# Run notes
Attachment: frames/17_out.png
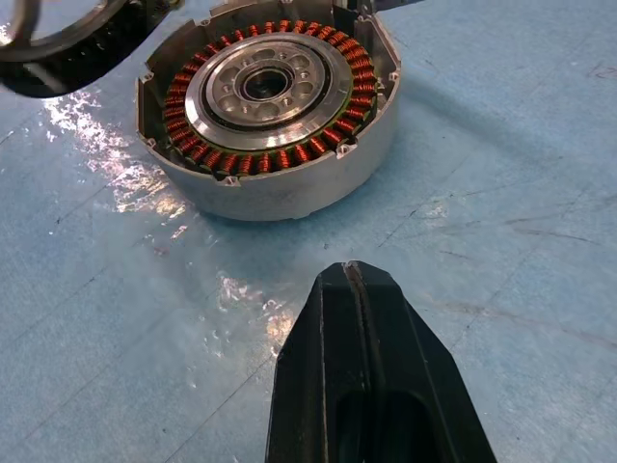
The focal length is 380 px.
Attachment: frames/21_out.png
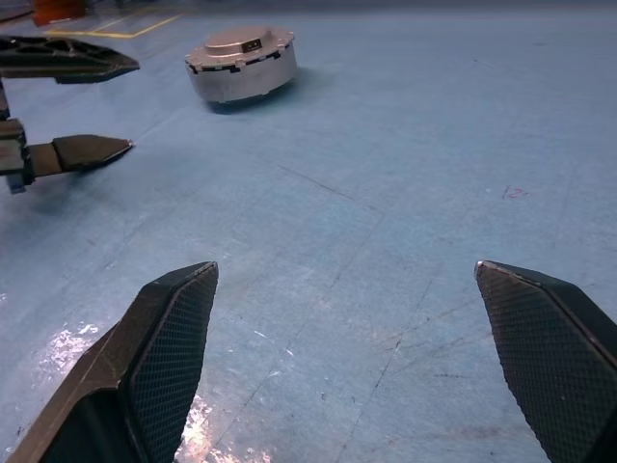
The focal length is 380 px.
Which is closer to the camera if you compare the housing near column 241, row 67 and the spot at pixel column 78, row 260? spot at pixel column 78, row 260
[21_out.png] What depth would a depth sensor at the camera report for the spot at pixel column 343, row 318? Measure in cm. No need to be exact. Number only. 16
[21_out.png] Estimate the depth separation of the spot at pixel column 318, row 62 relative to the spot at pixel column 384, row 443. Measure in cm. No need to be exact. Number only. 26
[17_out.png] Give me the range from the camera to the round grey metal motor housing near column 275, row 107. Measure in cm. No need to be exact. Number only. 14
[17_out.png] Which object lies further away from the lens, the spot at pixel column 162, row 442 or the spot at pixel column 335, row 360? spot at pixel column 162, row 442
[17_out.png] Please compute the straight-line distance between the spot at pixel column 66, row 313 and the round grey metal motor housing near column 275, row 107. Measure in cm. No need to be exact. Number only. 11
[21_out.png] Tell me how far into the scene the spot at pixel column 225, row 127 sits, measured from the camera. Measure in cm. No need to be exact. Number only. 31
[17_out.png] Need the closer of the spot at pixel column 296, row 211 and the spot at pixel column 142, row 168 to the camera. spot at pixel column 296, row 211
